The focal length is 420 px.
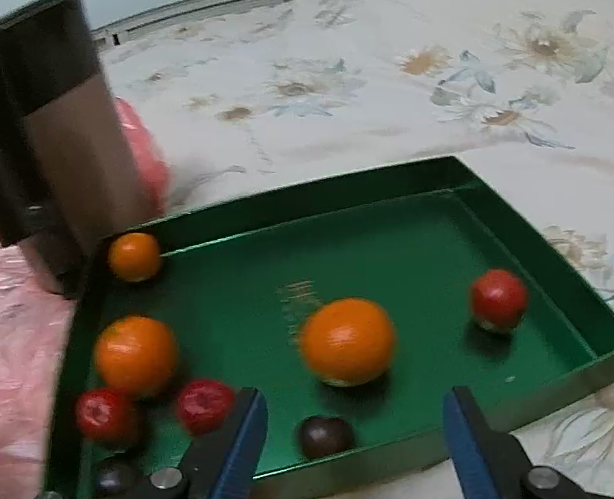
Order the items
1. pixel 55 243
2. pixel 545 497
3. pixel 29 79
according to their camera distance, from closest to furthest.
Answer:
pixel 545 497 < pixel 29 79 < pixel 55 243

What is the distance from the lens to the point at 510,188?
1.061ft

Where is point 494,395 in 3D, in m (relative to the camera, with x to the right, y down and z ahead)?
(0.093, 0.072, 0.187)

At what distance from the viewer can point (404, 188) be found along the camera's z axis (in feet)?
1.112

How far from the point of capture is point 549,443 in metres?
0.157

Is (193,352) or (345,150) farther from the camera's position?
(345,150)

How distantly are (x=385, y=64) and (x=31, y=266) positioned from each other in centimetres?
54.6

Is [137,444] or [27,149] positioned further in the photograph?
[27,149]

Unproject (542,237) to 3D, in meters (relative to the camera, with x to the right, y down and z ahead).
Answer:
(0.144, -0.010, 0.231)

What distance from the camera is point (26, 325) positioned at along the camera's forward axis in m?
0.288

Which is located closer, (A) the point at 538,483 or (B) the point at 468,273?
(A) the point at 538,483

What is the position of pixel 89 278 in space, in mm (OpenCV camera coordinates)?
(-157, 18, 273)

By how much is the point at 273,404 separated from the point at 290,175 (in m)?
0.229

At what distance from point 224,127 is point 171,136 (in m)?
0.073

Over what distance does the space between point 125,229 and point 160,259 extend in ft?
0.229

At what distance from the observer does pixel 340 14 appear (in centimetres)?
81.4

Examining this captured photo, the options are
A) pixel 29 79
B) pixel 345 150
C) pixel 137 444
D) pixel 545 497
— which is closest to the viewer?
pixel 545 497

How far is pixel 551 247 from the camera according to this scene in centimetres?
22.3

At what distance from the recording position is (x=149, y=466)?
0.182 meters

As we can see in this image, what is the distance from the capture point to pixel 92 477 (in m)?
0.178

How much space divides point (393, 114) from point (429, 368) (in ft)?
1.103

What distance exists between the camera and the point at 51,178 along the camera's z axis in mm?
276

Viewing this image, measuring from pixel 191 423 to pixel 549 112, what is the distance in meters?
0.480
